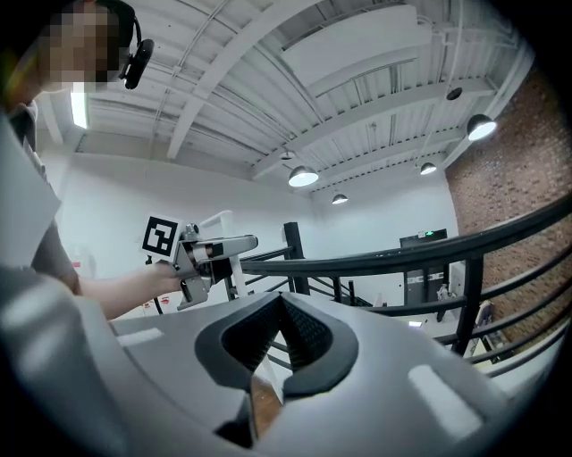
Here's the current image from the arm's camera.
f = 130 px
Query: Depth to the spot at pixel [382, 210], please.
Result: About 4.48 m
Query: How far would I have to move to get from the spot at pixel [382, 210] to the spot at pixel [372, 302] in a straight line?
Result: About 3.72 m
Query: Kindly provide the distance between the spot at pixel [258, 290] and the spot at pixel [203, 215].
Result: About 1.97 m
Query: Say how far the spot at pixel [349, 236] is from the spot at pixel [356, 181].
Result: About 2.30 m
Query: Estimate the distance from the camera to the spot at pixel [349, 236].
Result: About 5.24 m
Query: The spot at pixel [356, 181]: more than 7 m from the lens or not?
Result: No
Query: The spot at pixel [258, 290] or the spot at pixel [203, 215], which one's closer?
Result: The spot at pixel [203, 215]
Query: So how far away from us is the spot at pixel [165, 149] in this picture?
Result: About 1.71 m
